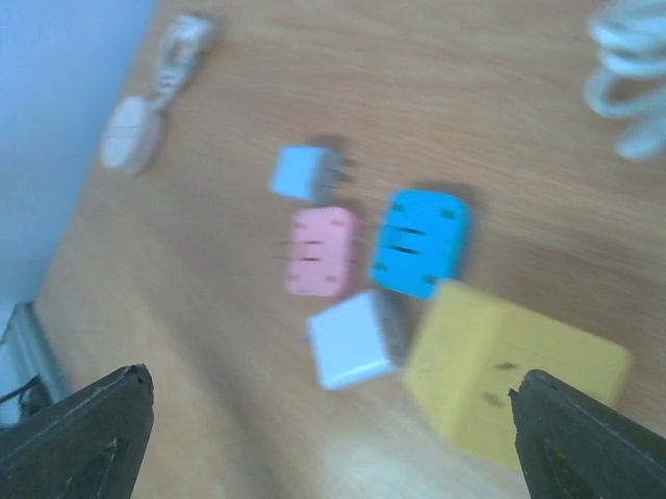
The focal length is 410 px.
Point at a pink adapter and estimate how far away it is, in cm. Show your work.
Pixel: (323, 269)
Edge pixels: (320, 295), (327, 207)
Apparent span = √((327 - 320)² + (295 - 207)²) = 88 px
Real span ≈ 6.4 cm
Depth = focal length × real span / apparent span = 410 × 6.4 / 88 = 29.8 cm
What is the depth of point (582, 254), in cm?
20.8
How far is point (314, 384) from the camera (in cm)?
29.3
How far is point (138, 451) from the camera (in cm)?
8.9
